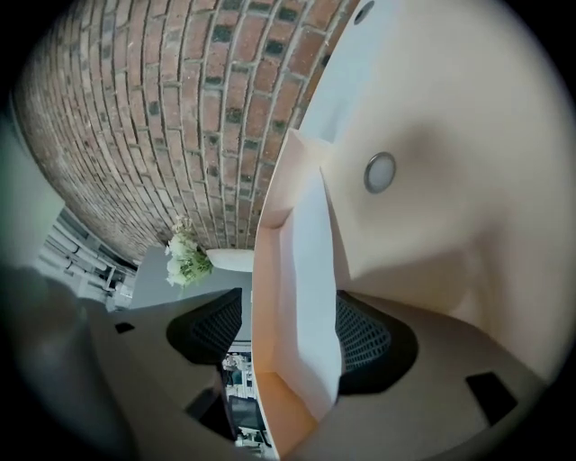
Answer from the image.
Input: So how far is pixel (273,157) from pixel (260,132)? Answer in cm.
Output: About 8.1 cm apart.
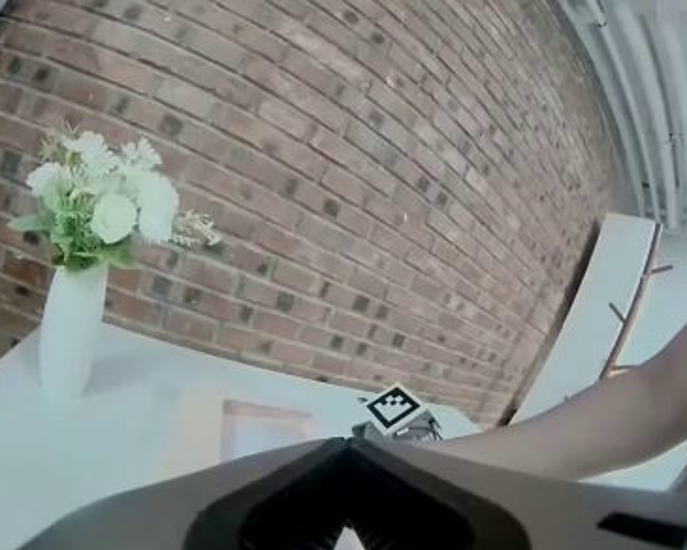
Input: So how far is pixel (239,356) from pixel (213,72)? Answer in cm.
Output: About 60.4 cm apart.
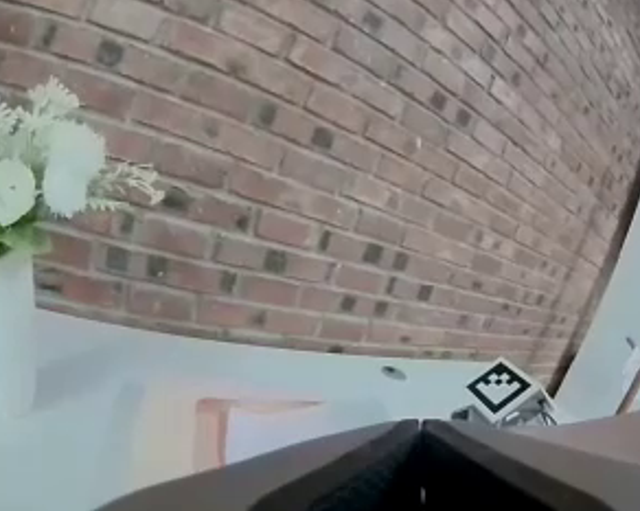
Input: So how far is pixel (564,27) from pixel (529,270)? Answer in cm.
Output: About 77.0 cm apart.
